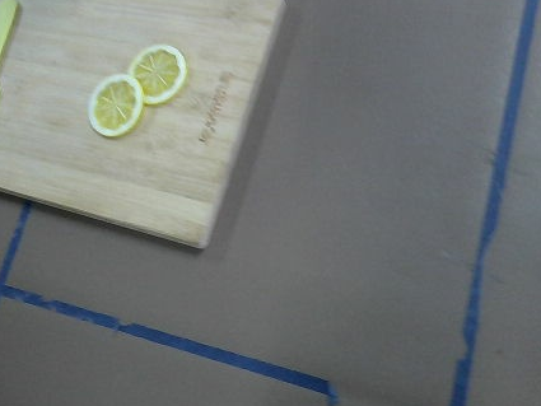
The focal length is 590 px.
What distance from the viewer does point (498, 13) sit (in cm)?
50.2

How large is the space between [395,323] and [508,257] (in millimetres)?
95

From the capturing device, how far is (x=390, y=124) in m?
0.491

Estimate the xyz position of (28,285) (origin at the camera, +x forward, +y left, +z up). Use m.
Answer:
(0.513, 0.215, -0.074)

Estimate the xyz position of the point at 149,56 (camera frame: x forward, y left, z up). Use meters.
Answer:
(0.540, 0.112, 0.135)

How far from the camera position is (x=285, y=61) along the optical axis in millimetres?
529

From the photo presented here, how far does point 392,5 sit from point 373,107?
100 millimetres

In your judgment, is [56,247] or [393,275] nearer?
[393,275]

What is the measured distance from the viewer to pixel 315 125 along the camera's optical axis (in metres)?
0.504

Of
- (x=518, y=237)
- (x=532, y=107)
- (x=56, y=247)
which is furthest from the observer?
(x=56, y=247)

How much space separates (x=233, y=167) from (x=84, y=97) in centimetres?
16.3

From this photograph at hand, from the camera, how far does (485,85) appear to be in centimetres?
48.4

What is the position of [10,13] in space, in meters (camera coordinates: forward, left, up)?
(0.593, 0.267, 0.195)

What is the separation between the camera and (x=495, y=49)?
1.615ft

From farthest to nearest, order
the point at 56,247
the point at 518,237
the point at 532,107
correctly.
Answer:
the point at 56,247 → the point at 532,107 → the point at 518,237

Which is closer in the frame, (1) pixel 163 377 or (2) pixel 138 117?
(1) pixel 163 377

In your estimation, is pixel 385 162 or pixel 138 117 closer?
pixel 385 162

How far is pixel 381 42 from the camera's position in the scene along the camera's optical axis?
516 mm

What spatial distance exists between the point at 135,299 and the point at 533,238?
31.4 cm

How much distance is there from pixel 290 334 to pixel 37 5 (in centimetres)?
42.0

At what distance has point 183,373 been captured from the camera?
46.0 cm

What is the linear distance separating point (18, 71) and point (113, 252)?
217mm

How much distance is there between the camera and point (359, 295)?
0.451 metres
